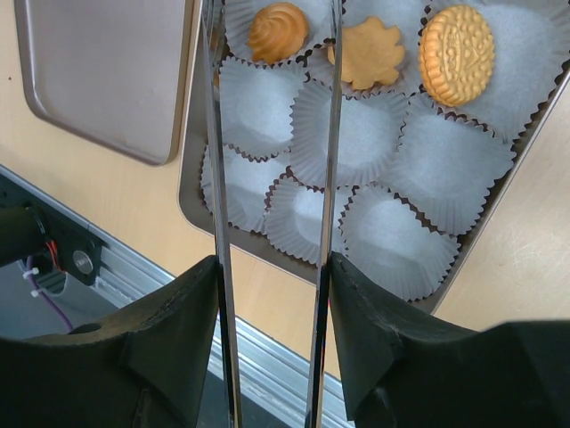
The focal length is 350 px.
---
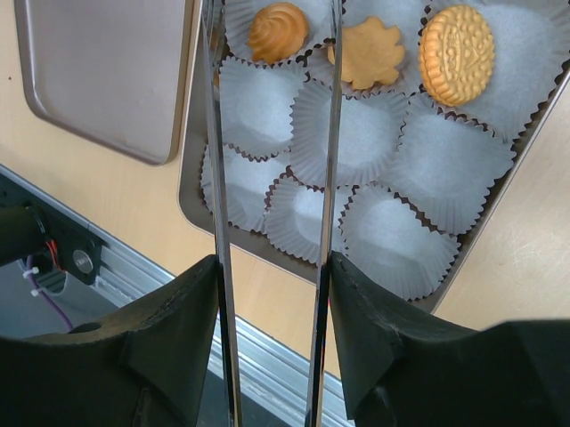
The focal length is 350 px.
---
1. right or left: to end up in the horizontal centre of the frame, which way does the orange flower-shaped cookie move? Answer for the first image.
left
